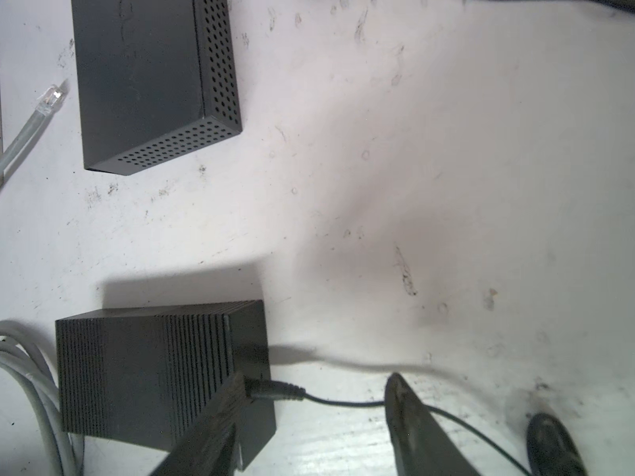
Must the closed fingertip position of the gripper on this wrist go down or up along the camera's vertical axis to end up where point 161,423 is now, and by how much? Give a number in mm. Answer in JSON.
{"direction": "down", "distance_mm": 41}

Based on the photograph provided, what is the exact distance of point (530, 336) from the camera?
10.3 centimetres

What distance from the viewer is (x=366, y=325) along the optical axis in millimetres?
126

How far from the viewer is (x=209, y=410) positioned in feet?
0.245

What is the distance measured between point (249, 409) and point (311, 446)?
0.127 ft

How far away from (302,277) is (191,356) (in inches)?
2.58

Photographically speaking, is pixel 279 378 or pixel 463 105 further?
pixel 279 378

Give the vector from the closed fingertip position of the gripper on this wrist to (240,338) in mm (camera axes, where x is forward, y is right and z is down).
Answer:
(31, -34, -5)

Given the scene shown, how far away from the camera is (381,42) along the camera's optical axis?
123 millimetres

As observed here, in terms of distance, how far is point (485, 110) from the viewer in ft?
0.355

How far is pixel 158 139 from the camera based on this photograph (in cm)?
14.4

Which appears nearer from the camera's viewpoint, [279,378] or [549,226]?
[549,226]

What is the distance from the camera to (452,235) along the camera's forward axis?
0.370ft

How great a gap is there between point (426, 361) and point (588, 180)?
0.290ft

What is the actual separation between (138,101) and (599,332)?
0.231m

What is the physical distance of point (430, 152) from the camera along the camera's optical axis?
116 mm

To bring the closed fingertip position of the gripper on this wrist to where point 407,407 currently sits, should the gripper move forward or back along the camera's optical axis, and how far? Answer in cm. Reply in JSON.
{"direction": "back", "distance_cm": 1.8}

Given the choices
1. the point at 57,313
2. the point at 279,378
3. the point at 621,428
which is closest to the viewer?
the point at 621,428

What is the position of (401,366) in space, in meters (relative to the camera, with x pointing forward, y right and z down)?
(0.120, 0.038, 0.054)

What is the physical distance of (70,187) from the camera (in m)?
0.212

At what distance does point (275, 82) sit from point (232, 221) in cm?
7.6

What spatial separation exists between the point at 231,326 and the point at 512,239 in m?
0.123

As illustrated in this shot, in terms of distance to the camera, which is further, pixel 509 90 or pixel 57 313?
pixel 57 313

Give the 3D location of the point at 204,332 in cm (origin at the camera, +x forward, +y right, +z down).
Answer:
(12.8, -5.4, 4.2)

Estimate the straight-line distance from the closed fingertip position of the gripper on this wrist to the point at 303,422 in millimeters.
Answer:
58

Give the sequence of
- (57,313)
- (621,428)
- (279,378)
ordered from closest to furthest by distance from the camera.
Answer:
(621,428)
(279,378)
(57,313)

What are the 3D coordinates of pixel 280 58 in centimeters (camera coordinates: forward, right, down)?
(14.3, -2.0, -9.0)
